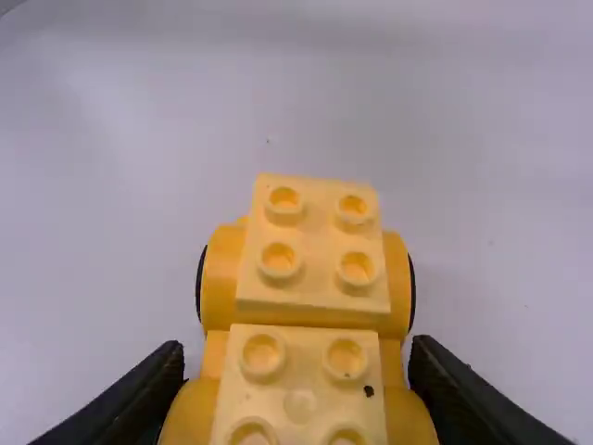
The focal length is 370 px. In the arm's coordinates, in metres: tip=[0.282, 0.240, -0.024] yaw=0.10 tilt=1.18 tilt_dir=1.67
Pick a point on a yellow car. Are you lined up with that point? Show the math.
Yellow car: pixel (301, 352)
Going straight down, the gripper lands at: (300, 360)
Error right in the image: about 0.000 m
Error up in the image: about -0.007 m (as if seen from straight overhead; perspective puts the point's pixel above the landing spot)
Image right, in the arm's axes = (cos(yaw), sin(yaw)) = (cos(0.10), sin(0.10)) = (0.995, 0.100)
Image up, in the arm's axes = (-sin(yaw), cos(yaw)) = (-0.100, 0.995)
Move = error right * image right + error up * image up = 0.000 * (0.995, 0.100) + (-0.007) * (-0.100, 0.995) = (0.001, -0.007) m
New position = tip + move = (0.282, 0.240) + (0.001, -0.007) = (0.283, 0.233) m
Distance to move = sqrt(0.001^2 + (-0.007)^2) = 0.007 m
Lined up (within 0.02 m)? 0.007 < 0.02, so yes
